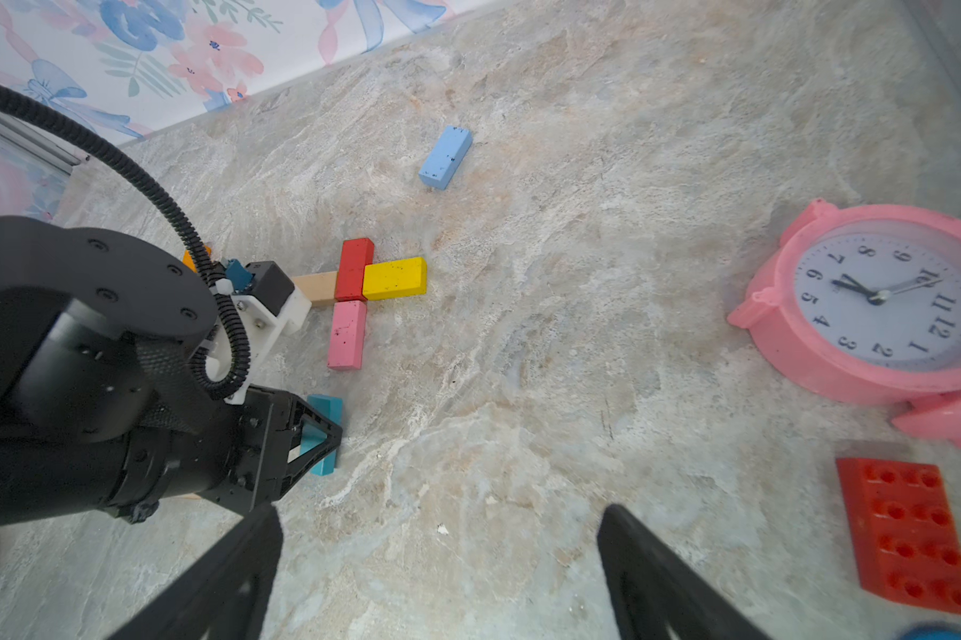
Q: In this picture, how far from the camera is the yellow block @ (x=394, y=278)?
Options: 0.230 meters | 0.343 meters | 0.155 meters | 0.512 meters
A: 0.343 meters
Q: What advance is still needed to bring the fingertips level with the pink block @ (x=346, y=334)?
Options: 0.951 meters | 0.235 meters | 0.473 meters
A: 0.235 meters
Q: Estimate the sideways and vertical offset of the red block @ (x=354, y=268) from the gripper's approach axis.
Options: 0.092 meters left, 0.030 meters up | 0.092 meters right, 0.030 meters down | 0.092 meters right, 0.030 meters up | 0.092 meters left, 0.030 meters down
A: 0.092 meters left, 0.030 meters down
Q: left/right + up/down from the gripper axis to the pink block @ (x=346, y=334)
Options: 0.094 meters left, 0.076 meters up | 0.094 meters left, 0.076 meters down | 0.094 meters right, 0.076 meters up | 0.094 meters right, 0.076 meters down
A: 0.094 meters left, 0.076 meters down
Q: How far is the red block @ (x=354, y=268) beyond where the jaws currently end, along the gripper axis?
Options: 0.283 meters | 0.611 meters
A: 0.283 meters
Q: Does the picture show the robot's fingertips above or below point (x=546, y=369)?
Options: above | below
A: below
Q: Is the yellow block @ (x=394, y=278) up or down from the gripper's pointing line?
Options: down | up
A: down
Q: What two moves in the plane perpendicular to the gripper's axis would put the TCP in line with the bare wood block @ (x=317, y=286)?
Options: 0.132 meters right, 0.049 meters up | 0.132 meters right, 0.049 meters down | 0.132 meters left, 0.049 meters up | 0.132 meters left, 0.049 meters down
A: 0.132 meters left, 0.049 meters down
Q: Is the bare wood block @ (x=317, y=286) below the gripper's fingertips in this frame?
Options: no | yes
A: no
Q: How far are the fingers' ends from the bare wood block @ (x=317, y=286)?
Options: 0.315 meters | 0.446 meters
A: 0.315 meters
